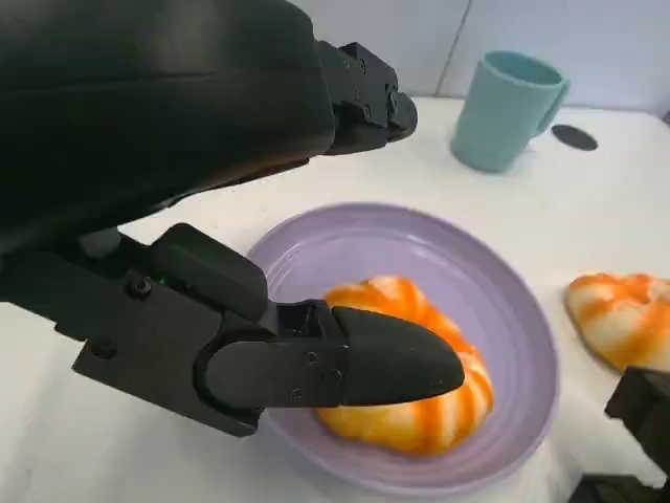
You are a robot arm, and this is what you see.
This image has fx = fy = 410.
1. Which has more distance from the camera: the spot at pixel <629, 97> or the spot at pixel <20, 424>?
spot at pixel <629, 97>
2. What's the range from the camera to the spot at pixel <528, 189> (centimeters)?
44.5
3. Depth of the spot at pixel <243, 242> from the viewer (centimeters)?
32.1
